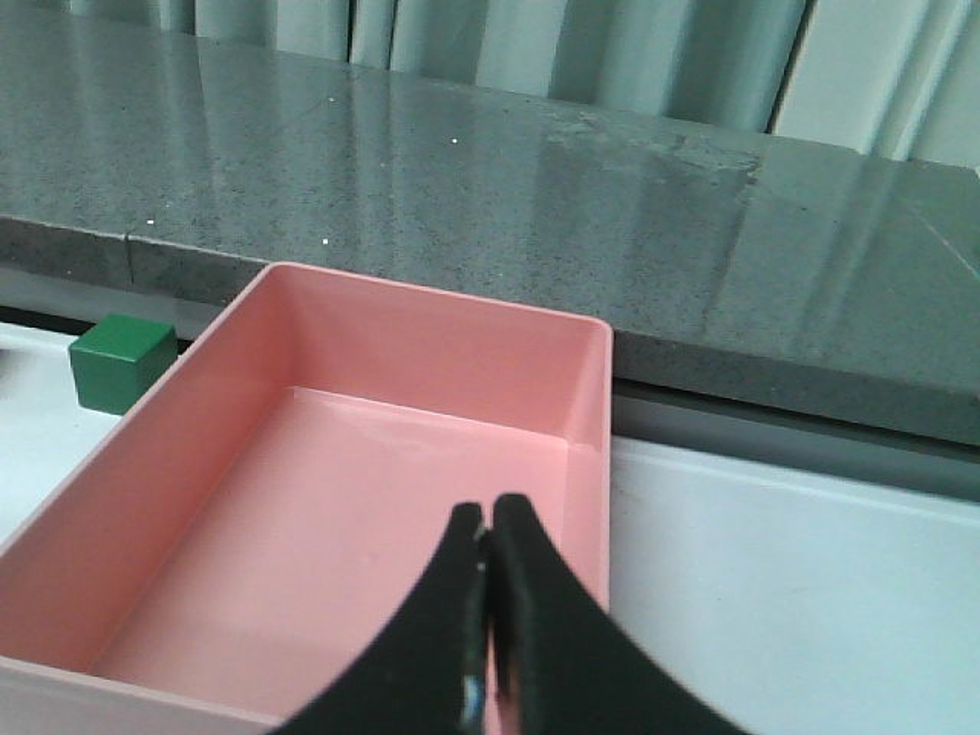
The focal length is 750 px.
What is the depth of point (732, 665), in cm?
41.6
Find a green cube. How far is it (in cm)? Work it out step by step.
Location: (124, 352)
Edge pixels: (79, 397), (154, 322)
Size in pixels = sqrt((154 - 79)**2 + (397 - 322)**2) = 106 px
True size ~ 7.1 cm
Depth = focal length * true size / size in pixels = 750 * 7.1 / 106 = 50.2 cm
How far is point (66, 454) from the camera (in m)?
0.49
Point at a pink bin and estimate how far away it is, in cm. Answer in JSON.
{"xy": [253, 521], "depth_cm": 44.8}
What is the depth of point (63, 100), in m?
0.77
